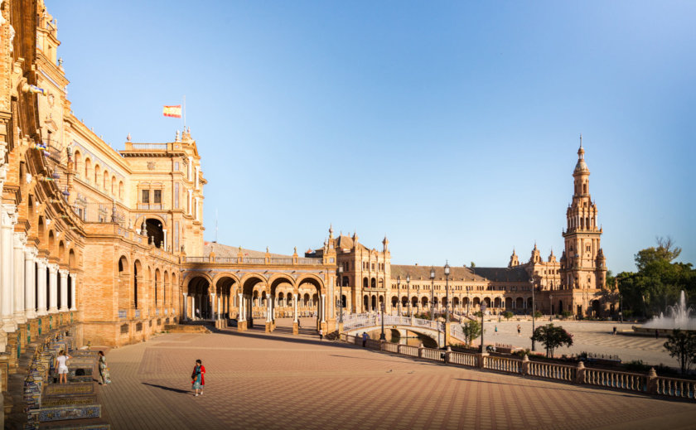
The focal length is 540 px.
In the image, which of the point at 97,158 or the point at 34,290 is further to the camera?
the point at 97,158

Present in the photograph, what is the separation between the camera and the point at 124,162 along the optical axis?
2114 inches

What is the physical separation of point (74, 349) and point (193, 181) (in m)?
38.8

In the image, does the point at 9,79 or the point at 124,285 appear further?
the point at 124,285

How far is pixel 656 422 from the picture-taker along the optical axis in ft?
52.2

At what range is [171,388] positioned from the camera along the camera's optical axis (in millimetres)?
20625

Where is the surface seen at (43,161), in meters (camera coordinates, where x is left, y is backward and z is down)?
(10.69, -19.02, -1.86)

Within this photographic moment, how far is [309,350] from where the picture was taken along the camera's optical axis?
1428 inches

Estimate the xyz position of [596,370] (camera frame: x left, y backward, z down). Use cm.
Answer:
(-1031, -2250, 647)

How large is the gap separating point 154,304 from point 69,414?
3431cm

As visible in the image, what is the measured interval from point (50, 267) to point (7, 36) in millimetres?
15176

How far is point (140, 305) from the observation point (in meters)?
39.2

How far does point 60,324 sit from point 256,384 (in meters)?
10.7

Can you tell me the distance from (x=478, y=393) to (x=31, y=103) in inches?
689

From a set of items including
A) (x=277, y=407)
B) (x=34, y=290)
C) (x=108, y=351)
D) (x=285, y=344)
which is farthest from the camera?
(x=285, y=344)

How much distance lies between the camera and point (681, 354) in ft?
99.6

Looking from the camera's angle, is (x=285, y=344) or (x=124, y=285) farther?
(x=285, y=344)

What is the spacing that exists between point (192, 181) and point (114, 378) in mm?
42227

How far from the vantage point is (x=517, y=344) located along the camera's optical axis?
6444 centimetres

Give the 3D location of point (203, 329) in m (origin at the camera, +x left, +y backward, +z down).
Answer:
(13.07, -48.94, 10.34)

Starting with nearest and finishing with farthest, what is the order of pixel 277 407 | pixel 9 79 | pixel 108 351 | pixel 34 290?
pixel 9 79, pixel 277 407, pixel 34 290, pixel 108 351

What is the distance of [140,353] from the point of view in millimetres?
31594

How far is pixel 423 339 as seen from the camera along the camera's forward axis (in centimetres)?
5991
